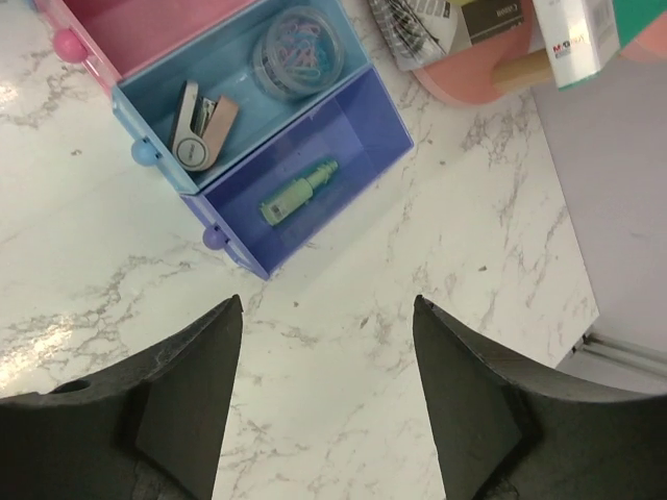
**Which of the point at x=469, y=395 and the purple-blue bin seen at x=365, y=131 is the camera farther from? Answer in a sentence.**
The purple-blue bin seen at x=365, y=131 sits farther back.

**The purple-blue bin seen at x=365, y=131 and the point at x=455, y=349: distance? A rough figure will do. Answer in a sentence.**
I'd say 12 inches.

**Depth of the point at x=601, y=329 from the viewer? A rough figure will do. Tell me briefly.**
Depth: 25 inches.

**From the camera, how far is the point at x=465, y=345? A rough figure will do. Answer in a sentence.**
The point at x=465, y=345 sits about 4 inches away.

